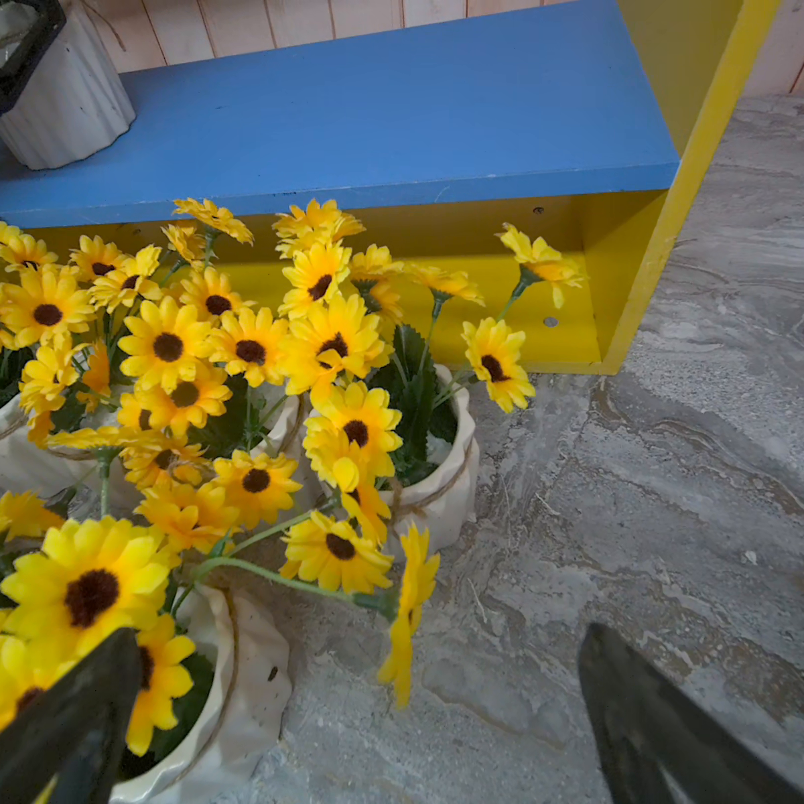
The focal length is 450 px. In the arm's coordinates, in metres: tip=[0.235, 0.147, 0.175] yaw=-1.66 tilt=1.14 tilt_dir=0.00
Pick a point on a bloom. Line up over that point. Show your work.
Bloom: at (493, 342)
Where the gripper would land: (432, 724)
Error right in the picture ~ 0.046 m
Error up in the picture ~ 0.115 m
Picture right, in the arm's axes = (cos(yaw), sin(yaw)) = (cos(-1.66), sin(-1.66)) = (-0.089, -0.996)
Picture up, in the arm's axes = (-sin(yaw), cos(yaw)) = (0.996, -0.089)
Move = error right * picture right + error up * picture up = 0.046 * (-0.089, -0.996) + 0.115 * (0.996, -0.089) = (0.110, -0.056) m
Goal = tip + move = (0.235, 0.147) + (0.110, -0.056) = (0.345, 0.091) m
Length of the move = sqrt(0.110**2 + (-0.056)**2) = 0.123 m
Lined up before the move (within 0.02 m)? 0.123 >= 0.02, so no
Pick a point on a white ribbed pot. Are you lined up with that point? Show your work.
White ribbed pot: at (69, 115)
Where the gripper would land: (432, 724)
Error right in the picture ~ -0.203 m
Error up in the picture ~ 0.309 m
Picture right, in the arm's axes = (cos(yaw), sin(yaw)) = (cos(-1.66), sin(-1.66)) = (-0.089, -0.996)
Picture up, in the arm's axes = (-sin(yaw), cos(yaw)) = (0.996, -0.089)
Move = error right * picture right + error up * picture up = -0.203 * (-0.089, -0.996) + 0.309 * (0.996, -0.089) = (0.326, 0.175) m
Goal = tip + move = (0.235, 0.147) + (0.326, 0.175) = (0.561, 0.322) m
Length of the move = sqrt(0.326**2 + 0.175**2) = 0.370 m
Lined up (within 0.02 m)? 0.370 >= 0.02, so no
